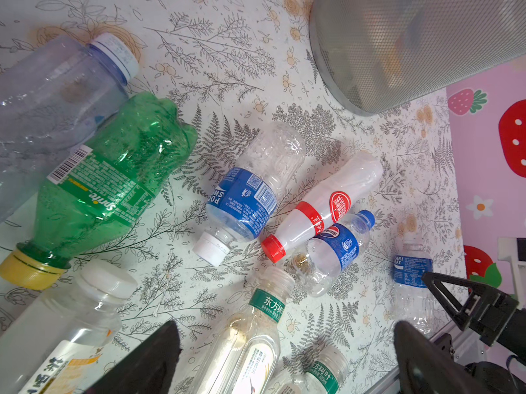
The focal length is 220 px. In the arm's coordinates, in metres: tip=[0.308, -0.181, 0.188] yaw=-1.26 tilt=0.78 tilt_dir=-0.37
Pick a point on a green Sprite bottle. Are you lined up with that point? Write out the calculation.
Green Sprite bottle: pixel (99, 190)
Where the gripper would land if it went straight down: (200, 273)
Error right in the image ≈ -0.083 m
Error up in the image ≈ 0.070 m
Image right, in the arm's axes = (cos(yaw), sin(yaw)) = (cos(-1.26), sin(-1.26)) = (0.306, -0.952)
Image up, in the arm's axes = (-sin(yaw), cos(yaw)) = (0.952, 0.306)
Move = error right × image right + error up × image up = -0.083 × (0.306, -0.952) + 0.070 × (0.952, 0.306) = (0.041, 0.100) m
New position = tip + move = (0.308, -0.181) + (0.041, 0.100) = (0.349, -0.081) m
Distance to move = √(0.041² + 0.100²) = 0.108 m
Lined up (within 0.02 m)? 0.108 ≥ 0.02, so no
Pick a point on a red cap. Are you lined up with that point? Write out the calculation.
Red cap: pixel (272, 247)
Where the gripper would land if it went straight down: (200, 273)
Error right in the image ≈ 0.075 m
Error up in the image ≈ 0.025 m
Image right, in the arm's axes = (cos(yaw), sin(yaw)) = (cos(-1.26), sin(-1.26)) = (0.306, -0.952)
Image up, in the arm's axes = (-sin(yaw), cos(yaw)) = (0.952, 0.306)
Move = error right × image right + error up × image up = 0.075 × (0.306, -0.952) + 0.025 × (0.952, 0.306) = (0.047, -0.064) m
New position = tip + move = (0.308, -0.181) + (0.047, -0.064) = (0.355, -0.245) m
Distance to move = √(0.047² + (-0.064)²) = 0.079 m
Lined up (within 0.02 m)? 0.079 ≥ 0.02, so no
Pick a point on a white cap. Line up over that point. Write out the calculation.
White cap: pixel (210, 249)
Where the gripper would land if it went straight down: (200, 273)
Error right in the image ≈ -0.001 m
Error up in the image ≈ 0.027 m
Image right, in the arm's axes = (cos(yaw), sin(yaw)) = (cos(-1.26), sin(-1.26)) = (0.306, -0.952)
Image up, in the arm's axes = (-sin(yaw), cos(yaw)) = (0.952, 0.306)
Move = error right × image right + error up × image up = -0.001 × (0.306, -0.952) + 0.027 × (0.952, 0.306) = (0.025, 0.009) m
New position = tip + move = (0.308, -0.181) + (0.025, 0.009) = (0.333, -0.172) m
Distance to move = √(0.025² + 0.009²) = 0.027 m
Lined up before moving (within 0.02 m)? 0.027 ≥ 0.02, so no
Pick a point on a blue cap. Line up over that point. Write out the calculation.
Blue cap: pixel (366, 214)
Where the gripper would land if it went straight down: (200, 273)
Error right in the image ≈ 0.233 m
Error up in the image ≈ 0.068 m
Image right, in the arm's axes = (cos(yaw), sin(yaw)) = (cos(-1.26), sin(-1.26)) = (0.306, -0.952)
Image up, in the arm's axes = (-sin(yaw), cos(yaw)) = (0.952, 0.306)
Move = error right × image right + error up × image up = 0.233 × (0.306, -0.952) + 0.068 × (0.952, 0.306) = (0.136, -0.201) m
New position = tip + move = (0.308, -0.181) + (0.136, -0.201) = (0.444, -0.382) m
Distance to move = √(0.136² + (-0.201)²) = 0.243 m
Lined up before moving (within 0.02 m)? 0.243 ≥ 0.02, so no
